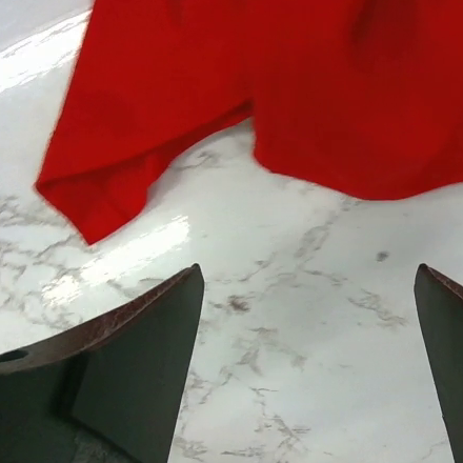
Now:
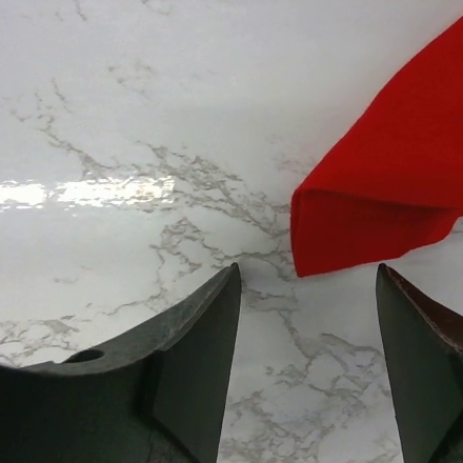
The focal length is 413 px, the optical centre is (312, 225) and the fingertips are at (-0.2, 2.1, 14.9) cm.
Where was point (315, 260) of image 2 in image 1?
[95, 230]
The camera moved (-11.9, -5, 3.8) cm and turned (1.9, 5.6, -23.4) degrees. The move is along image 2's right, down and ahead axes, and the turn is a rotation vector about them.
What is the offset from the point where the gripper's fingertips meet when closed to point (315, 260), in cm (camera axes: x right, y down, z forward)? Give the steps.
Match in image 1: (95, 230)
Lens distortion: small
Corrected for the turn = (95, 230) rotated by (-1.9, -5.6, 23.4) degrees = (57, 144)
Disparity in x = 57 - 315 = -258 px
Pixels from centre = 57 - 312 = -255 px
Depth = (focal length × move right - pixels from centre × move ahead) / disparity = (413 × (-11.9) - (-255) × 3.8) / (-258) = (-4914.7 - (-969)) / (-258) = -3945.7 / (-258) = 15.3 cm
Right of the camera = (x - centre x) × depth / focal length = (315 - 312) × 15.3 / 413 = 0.1 cm
Down from the camera = (y - centre y) × depth / focal length = (260 - 225) × 15.3 / 413 = 1.3 cm
From the fingertips = (right, down, depth) - fingertips = (0.1, 1.3, 15.3) - (-0.2, 2.1, 14.9) = (0.3, -0.8, 0.4) cm
Between the fingers? maybe
